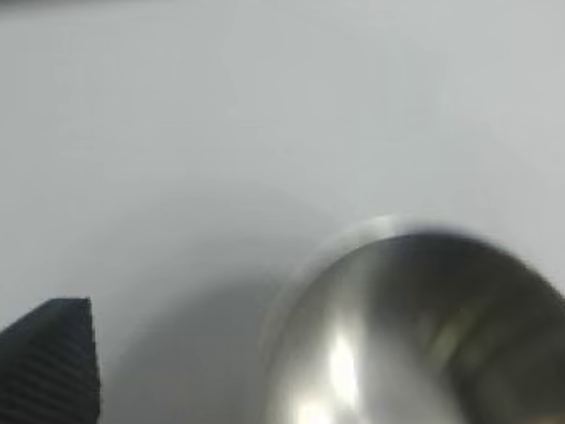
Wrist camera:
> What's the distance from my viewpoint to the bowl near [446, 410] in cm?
47
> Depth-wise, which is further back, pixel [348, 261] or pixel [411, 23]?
pixel [411, 23]
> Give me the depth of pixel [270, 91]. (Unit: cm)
55
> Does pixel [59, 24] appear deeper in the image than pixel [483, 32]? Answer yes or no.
no
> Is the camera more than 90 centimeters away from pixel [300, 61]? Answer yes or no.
no
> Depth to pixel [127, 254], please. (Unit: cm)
48
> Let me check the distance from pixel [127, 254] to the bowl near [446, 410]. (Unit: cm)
20
